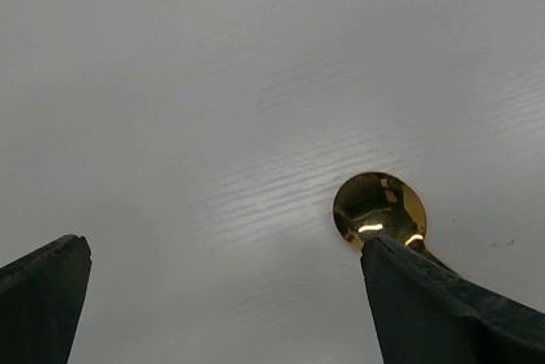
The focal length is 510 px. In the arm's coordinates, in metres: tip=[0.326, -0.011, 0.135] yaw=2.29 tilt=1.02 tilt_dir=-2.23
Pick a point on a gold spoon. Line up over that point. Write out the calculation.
Gold spoon: pixel (380, 211)
Spot straight below the gripper: (300, 238)
Error right in the picture ≈ 0.042 m
Error up in the picture ≈ 0.013 m
Picture right, in the arm's axes = (cos(yaw), sin(yaw)) = (cos(2.29), sin(2.29)) = (-0.659, 0.752)
Picture up, in the arm's axes = (-sin(yaw), cos(yaw)) = (-0.752, -0.659)
Move = error right × picture right + error up × picture up = 0.042 × (-0.659, 0.752) + 0.013 × (-0.752, -0.659) = (-0.037, 0.023) m
Target = tip + move = (0.326, -0.011) + (-0.037, 0.023) = (0.289, 0.012) m
Length of the move = √((-0.037)² + 0.023²) = 0.044 m
Already lined up (within 0.02 m)? 0.044 ≥ 0.02, so no
